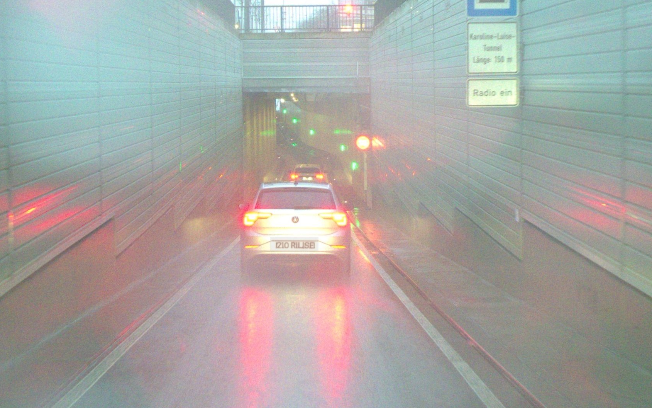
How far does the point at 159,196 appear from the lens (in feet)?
64.6

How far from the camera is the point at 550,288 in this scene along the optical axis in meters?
14.9

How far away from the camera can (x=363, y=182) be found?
15190mm

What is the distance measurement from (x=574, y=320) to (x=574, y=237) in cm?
84

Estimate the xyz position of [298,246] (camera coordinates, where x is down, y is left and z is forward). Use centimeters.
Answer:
(61, 39, 1920)

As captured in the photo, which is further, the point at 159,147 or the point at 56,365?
the point at 159,147

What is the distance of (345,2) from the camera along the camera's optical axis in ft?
49.4

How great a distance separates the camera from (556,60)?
14856 mm

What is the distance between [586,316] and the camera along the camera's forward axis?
12569 millimetres

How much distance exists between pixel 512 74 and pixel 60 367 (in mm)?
6838

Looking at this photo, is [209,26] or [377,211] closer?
[377,211]

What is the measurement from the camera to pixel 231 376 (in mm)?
18936

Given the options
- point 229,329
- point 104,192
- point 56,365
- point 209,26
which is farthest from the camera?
point 209,26

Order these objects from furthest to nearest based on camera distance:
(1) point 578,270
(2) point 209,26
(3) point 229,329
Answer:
(2) point 209,26
(3) point 229,329
(1) point 578,270

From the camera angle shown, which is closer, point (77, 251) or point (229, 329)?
point (77, 251)

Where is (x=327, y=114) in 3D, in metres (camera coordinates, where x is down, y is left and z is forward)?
(-1.02, -0.02, 15.14)

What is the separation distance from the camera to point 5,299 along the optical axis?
9.90 metres

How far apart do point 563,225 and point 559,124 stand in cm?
113

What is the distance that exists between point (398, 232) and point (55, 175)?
4.60 meters

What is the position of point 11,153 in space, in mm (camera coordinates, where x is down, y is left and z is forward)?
(-387, 2416, 10147)

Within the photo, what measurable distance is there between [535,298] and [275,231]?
535cm

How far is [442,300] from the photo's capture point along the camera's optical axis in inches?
593

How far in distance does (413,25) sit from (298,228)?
506 centimetres
